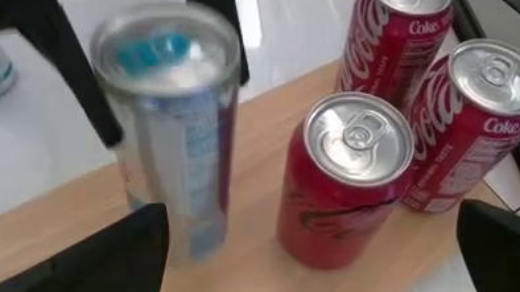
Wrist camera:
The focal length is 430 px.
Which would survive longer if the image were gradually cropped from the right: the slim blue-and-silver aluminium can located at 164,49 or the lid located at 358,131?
the slim blue-and-silver aluminium can
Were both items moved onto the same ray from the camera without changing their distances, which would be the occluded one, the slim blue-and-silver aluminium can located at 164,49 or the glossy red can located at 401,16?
the glossy red can
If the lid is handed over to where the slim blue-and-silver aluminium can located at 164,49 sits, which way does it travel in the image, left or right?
left
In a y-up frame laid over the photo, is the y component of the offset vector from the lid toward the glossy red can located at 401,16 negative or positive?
positive
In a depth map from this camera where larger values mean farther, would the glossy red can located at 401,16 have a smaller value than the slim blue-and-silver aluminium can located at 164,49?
no
